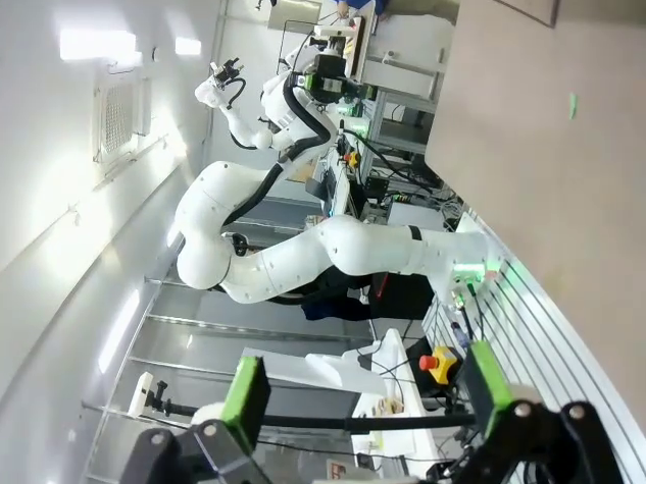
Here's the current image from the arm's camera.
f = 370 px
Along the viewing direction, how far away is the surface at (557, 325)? Roughly 0.49 meters.
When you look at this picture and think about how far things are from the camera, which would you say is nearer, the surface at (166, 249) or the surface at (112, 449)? The surface at (112, 449).
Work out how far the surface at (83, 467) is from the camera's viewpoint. Roughly 2.13 meters.
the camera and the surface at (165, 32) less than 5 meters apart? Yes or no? Yes.
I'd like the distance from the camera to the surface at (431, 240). Roughly 0.77 meters.
